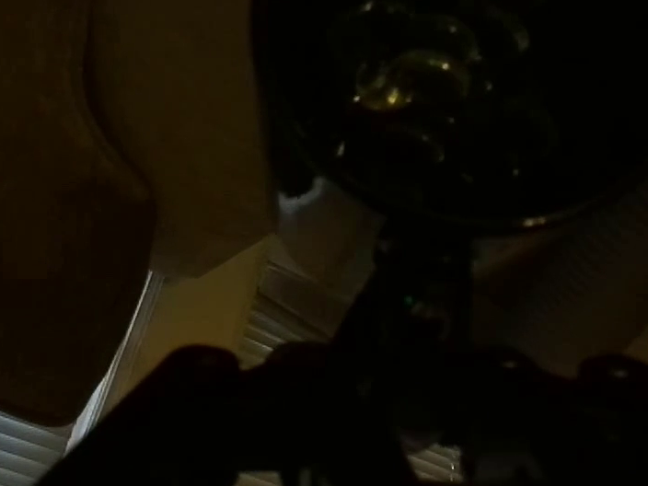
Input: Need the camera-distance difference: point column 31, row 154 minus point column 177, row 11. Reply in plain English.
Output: Approximately 8.1 centimetres.
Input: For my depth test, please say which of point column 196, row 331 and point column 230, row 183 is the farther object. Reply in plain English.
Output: Point column 196, row 331 is the farther one.
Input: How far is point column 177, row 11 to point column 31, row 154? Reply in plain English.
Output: ~16.9 centimetres
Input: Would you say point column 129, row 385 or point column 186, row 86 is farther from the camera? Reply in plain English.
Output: Point column 129, row 385 is further away.
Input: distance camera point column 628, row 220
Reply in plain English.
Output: Roughly 65.1 centimetres from the viewpoint.
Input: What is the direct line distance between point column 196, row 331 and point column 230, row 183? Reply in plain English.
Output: Estimated: 52.8 centimetres.
